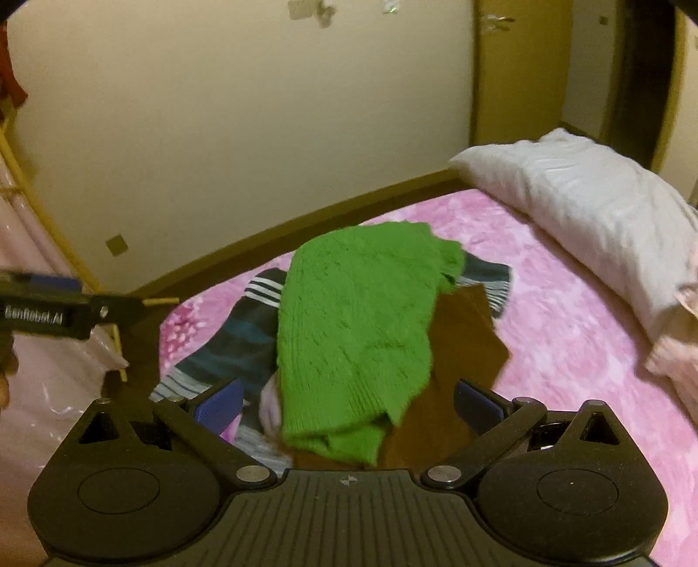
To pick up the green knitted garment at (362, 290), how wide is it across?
0.197 m.
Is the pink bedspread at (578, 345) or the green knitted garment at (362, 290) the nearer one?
The green knitted garment.
